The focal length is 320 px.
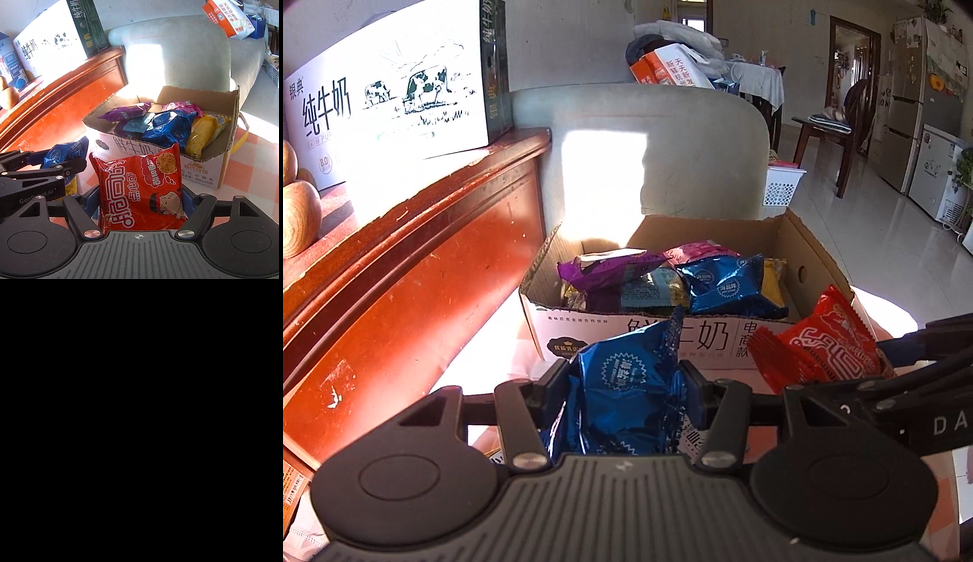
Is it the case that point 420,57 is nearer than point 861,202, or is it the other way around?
point 420,57

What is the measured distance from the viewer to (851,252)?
1.099 metres

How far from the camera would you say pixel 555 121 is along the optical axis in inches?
15.14

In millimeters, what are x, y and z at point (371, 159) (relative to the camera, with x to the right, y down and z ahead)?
(-315, -165, 285)

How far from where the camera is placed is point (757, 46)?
308.3 cm

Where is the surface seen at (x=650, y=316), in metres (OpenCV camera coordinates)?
(0.021, 0.020, 0.249)

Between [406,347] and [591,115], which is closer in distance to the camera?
[406,347]

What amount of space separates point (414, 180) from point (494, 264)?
144 mm

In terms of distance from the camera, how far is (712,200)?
39.4 centimetres

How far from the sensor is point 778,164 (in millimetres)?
1306

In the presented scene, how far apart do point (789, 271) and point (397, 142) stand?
1.638 feet

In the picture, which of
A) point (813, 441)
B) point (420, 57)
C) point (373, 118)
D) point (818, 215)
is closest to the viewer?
point (813, 441)

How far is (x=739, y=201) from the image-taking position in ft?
1.267

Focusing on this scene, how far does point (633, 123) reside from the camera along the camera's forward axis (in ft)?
1.189

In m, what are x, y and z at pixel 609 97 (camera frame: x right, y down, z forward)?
(-0.018, -0.243, 0.351)

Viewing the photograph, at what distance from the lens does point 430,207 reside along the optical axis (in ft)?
0.730

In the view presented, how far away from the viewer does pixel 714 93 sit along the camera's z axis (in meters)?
0.327

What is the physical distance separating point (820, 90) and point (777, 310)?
480.0 cm

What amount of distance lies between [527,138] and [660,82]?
100.5 centimetres

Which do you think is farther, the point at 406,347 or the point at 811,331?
the point at 406,347

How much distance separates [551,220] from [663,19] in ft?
9.454

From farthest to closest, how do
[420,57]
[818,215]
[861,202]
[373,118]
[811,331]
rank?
[861,202], [818,215], [373,118], [420,57], [811,331]

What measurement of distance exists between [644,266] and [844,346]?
188mm
